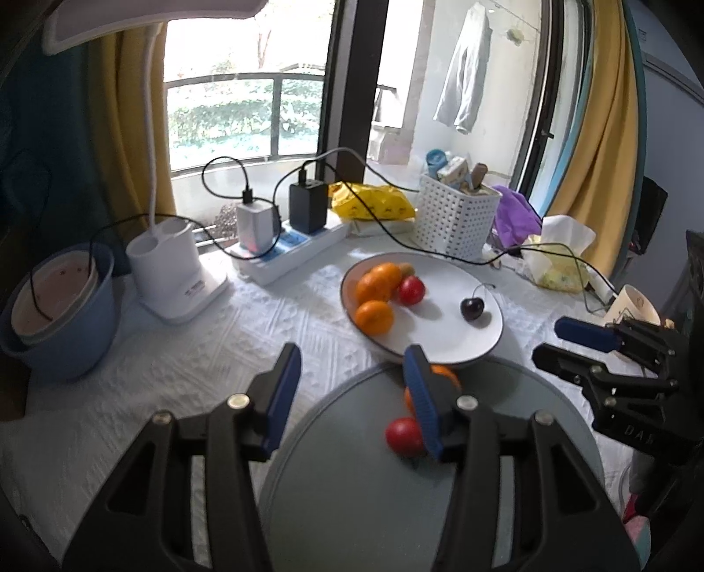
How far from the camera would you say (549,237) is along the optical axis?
353 mm

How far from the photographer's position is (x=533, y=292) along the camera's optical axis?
0.35 metres

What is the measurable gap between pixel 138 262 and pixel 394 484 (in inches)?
11.91

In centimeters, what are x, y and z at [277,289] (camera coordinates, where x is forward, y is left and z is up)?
(30.6, 8.4, -0.6)

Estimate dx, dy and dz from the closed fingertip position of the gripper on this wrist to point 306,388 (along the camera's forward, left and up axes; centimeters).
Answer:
(8.0, 3.6, -5.2)

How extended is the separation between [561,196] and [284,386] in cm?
116.0

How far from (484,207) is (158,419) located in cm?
39.8

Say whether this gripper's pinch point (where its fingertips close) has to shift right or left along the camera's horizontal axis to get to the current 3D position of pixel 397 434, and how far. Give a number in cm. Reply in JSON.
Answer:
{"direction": "right", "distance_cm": 3.3}

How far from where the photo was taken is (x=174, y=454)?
0.05 metres

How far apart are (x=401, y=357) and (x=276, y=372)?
132mm

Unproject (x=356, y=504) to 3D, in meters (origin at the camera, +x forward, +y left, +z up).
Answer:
(0.136, -0.004, -0.147)

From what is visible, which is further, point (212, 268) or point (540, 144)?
point (540, 144)

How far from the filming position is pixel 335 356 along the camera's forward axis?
0.793 feet

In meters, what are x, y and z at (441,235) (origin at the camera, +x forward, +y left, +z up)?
(0.366, -0.131, 0.069)

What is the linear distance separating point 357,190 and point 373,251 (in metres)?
0.10

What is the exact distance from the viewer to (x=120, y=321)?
0.721 ft

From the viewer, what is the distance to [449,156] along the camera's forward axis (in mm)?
334

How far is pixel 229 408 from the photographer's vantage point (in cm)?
7.1

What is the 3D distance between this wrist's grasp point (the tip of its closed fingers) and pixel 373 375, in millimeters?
108

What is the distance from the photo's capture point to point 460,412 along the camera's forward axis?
0.228 feet

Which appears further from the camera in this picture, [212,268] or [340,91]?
[340,91]

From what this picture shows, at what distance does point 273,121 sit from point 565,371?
516 mm

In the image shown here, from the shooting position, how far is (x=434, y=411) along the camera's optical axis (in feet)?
0.24

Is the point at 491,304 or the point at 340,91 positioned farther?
the point at 340,91

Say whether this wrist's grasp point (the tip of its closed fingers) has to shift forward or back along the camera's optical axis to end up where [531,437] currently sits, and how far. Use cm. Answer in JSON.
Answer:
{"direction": "back", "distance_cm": 7.5}

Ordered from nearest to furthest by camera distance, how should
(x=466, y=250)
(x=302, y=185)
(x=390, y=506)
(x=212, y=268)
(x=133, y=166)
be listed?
(x=390, y=506) < (x=133, y=166) < (x=212, y=268) < (x=302, y=185) < (x=466, y=250)

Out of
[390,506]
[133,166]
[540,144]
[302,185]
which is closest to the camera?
[390,506]
